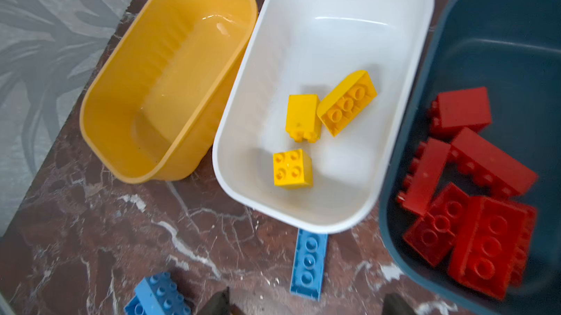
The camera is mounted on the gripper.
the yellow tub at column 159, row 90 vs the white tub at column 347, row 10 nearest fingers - the white tub
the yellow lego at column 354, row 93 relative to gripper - right by 5.6 centimeters; up by 4.3 centimeters; forward by 18.6 centimeters
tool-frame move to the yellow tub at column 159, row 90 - left by 20.8 centimeters; up by 2.7 centimeters; forward by 30.1 centimeters
